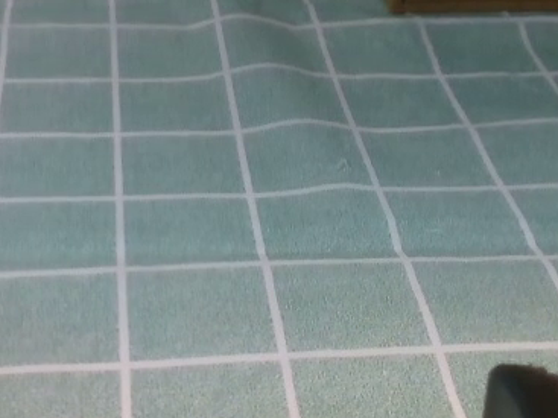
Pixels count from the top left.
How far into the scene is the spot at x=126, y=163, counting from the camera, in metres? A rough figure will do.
0.32 m

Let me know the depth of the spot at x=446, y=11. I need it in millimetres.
425 mm

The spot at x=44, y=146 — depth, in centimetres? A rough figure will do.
33 cm

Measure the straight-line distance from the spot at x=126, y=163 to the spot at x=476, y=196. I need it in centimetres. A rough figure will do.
12 cm

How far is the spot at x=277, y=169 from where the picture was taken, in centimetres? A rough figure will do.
33 cm

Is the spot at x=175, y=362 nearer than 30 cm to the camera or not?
yep

